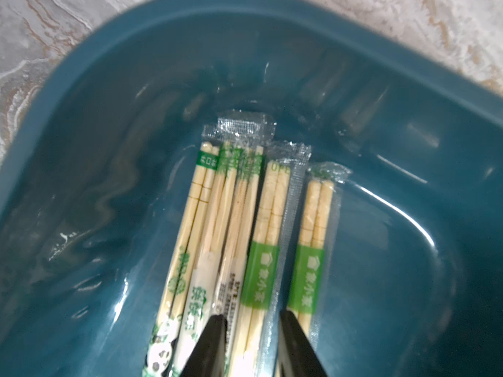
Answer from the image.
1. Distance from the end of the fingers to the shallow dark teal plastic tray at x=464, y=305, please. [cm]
about 9.6cm
